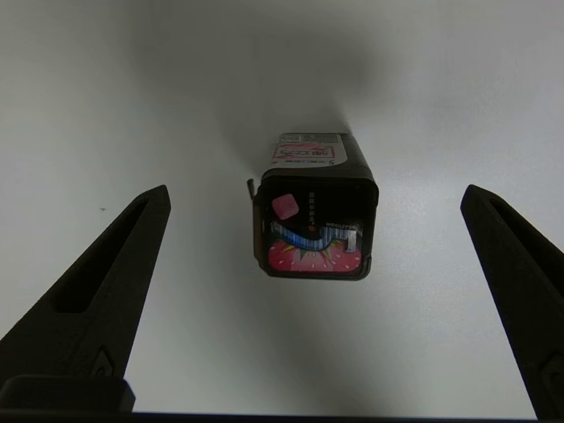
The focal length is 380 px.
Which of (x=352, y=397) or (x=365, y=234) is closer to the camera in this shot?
(x=365, y=234)

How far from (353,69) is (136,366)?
0.817 feet

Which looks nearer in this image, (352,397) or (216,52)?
(216,52)

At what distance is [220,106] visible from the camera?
8.04 inches

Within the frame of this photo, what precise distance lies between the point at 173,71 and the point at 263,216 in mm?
111

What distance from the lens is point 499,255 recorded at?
0.10 meters

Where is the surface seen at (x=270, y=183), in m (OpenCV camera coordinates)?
(-0.004, -0.010, 0.130)

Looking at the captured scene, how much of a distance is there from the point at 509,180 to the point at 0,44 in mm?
283

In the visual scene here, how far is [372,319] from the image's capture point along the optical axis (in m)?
0.25

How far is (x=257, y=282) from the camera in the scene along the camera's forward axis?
243 mm

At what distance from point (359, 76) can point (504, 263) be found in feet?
0.42

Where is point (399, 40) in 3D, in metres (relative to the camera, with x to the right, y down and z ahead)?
(0.057, -0.084, 0.186)

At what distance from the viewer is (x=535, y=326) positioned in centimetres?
8.2

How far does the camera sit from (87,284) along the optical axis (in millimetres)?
84

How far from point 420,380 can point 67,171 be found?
0.27 m

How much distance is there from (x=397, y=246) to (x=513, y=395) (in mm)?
144

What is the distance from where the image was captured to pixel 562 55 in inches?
7.20

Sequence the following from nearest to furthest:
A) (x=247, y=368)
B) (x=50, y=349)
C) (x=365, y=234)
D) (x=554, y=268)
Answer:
(x=50, y=349) < (x=554, y=268) < (x=365, y=234) < (x=247, y=368)

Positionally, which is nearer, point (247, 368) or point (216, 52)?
point (216, 52)

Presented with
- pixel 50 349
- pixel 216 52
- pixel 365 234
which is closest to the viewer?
pixel 50 349

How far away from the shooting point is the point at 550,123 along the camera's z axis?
0.20m

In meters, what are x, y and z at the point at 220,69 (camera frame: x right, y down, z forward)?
(-0.032, -0.073, 0.197)

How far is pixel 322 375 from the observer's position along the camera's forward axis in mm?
266
